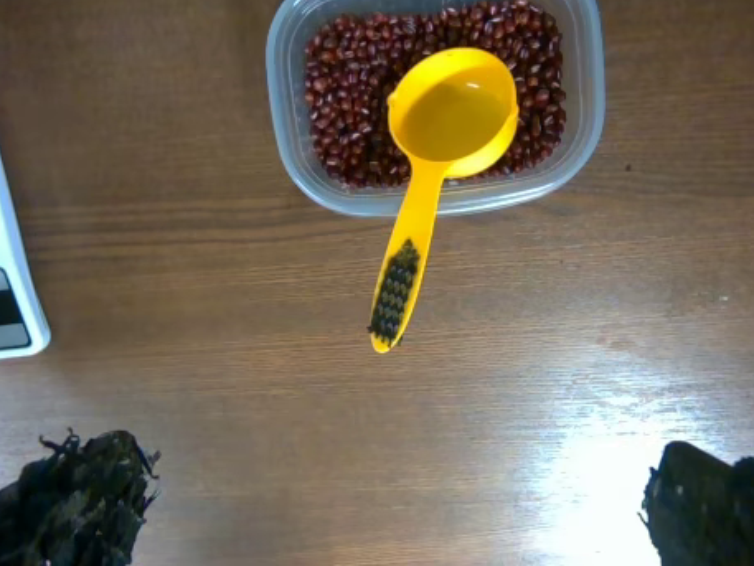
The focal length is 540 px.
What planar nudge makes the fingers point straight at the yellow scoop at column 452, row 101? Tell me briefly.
It needs 1.0 inches right and 1.4 inches up.
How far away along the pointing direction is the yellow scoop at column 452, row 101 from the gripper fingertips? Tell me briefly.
Something like 8.5 inches.
